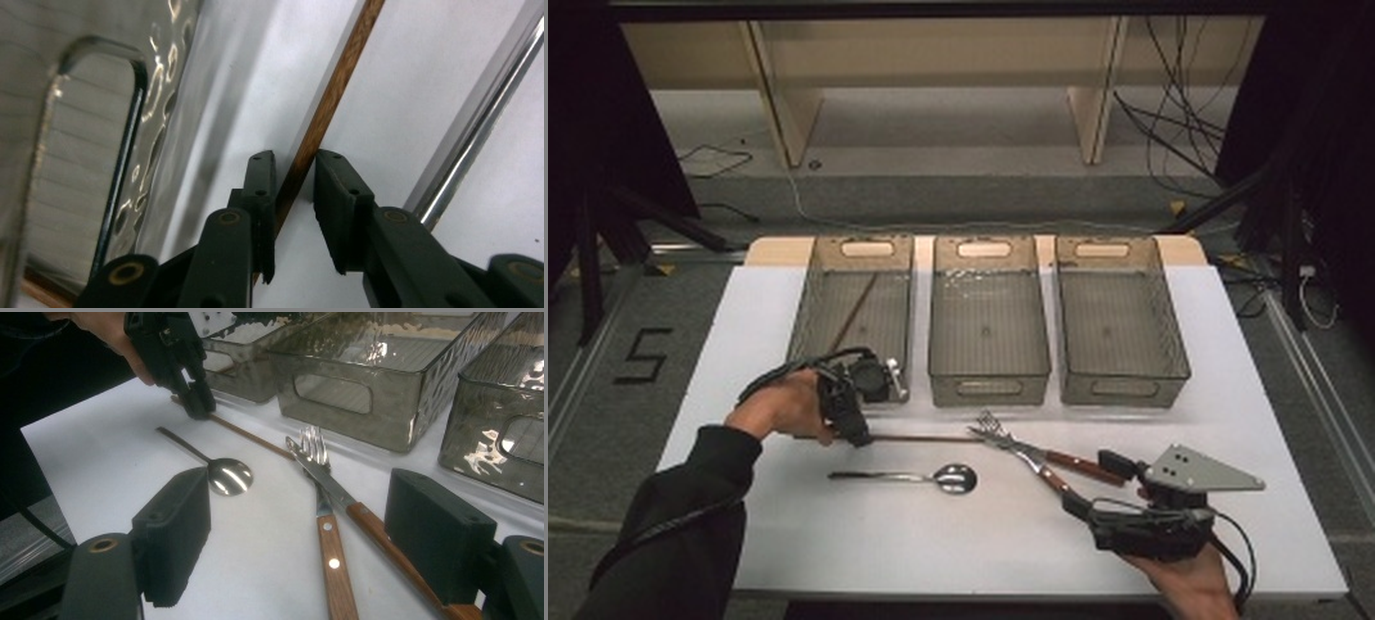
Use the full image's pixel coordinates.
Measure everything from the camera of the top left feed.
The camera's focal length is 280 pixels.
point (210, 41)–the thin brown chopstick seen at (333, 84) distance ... 4.7 centimetres
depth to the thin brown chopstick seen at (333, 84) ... 10.1 centimetres
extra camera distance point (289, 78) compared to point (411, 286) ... 5.1 centimetres
